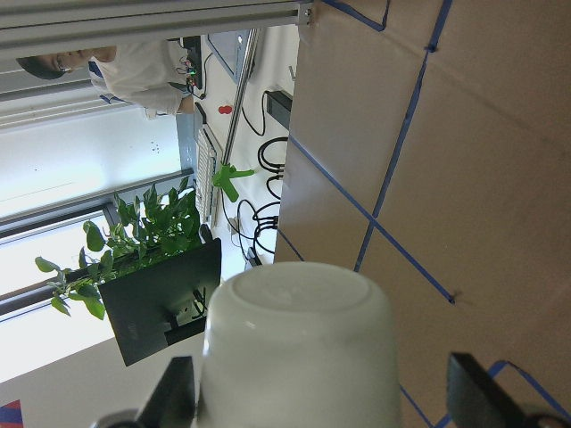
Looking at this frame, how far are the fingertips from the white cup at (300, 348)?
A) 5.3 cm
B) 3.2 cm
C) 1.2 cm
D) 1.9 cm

A)

